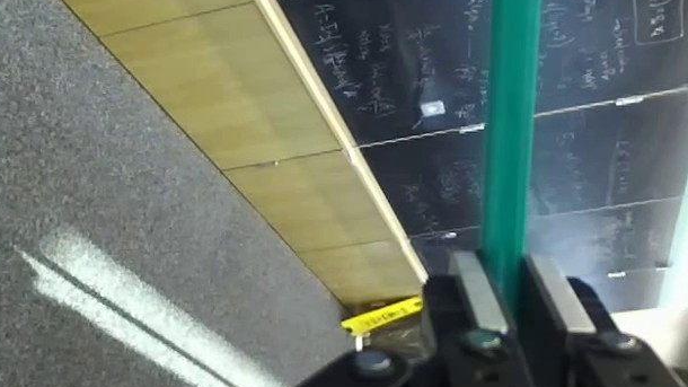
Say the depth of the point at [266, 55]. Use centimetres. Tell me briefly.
From the viewpoint of this photo, the point at [266, 55] is 290.1 centimetres away.
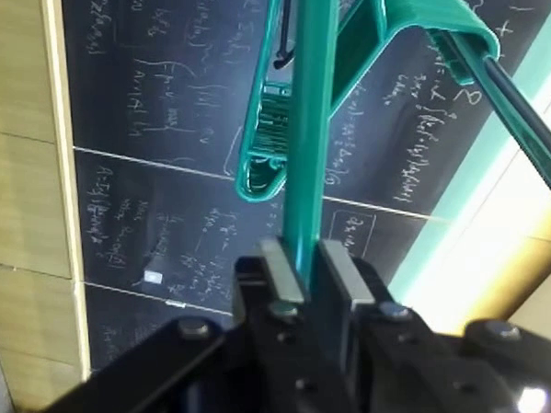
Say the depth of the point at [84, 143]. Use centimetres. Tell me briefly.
From the viewpoint of this photo, the point at [84, 143] is 255.4 centimetres away.
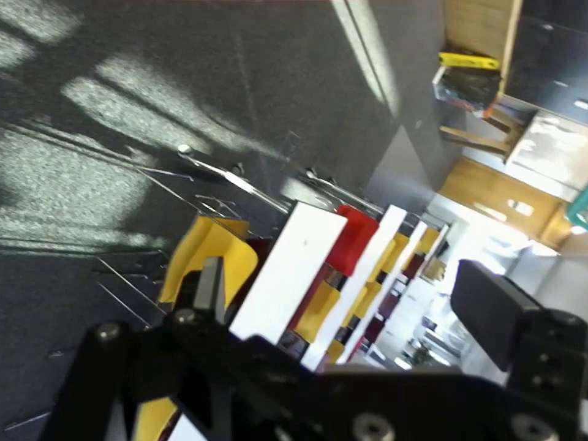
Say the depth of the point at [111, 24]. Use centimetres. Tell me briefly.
From the viewpoint of this photo, the point at [111, 24] is 141.9 centimetres away.
